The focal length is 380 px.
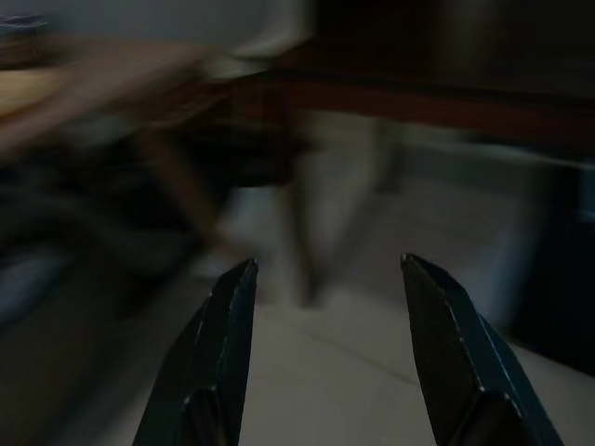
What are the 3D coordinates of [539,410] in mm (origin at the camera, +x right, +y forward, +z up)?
(42, 65, -33)

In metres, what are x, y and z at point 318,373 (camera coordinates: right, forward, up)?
(0.040, 0.827, -0.332)

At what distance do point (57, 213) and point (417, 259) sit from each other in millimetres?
879

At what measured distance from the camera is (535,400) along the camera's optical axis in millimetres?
66

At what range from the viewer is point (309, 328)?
91.8 cm

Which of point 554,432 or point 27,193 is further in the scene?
point 27,193

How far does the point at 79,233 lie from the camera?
0.807 m

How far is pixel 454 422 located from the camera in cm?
7.4

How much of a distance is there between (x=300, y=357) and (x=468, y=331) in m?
0.837

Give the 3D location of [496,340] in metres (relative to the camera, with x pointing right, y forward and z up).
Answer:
(0.039, 0.075, -0.024)

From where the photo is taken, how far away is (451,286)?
8.9 centimetres

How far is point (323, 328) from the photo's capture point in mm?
914

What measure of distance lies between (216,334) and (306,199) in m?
0.743

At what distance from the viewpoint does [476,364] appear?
0.069 metres

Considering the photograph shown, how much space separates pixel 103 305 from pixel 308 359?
1.532ft

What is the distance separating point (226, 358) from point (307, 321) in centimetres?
88.9

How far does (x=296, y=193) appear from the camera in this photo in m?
0.789

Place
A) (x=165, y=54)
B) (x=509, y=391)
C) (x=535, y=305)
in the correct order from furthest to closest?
(x=535, y=305) > (x=165, y=54) > (x=509, y=391)

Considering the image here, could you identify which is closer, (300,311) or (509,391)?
(509,391)

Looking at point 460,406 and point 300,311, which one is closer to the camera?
point 460,406

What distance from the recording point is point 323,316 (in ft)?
3.086

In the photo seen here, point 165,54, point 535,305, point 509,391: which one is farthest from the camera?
point 535,305

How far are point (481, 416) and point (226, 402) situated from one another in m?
0.046
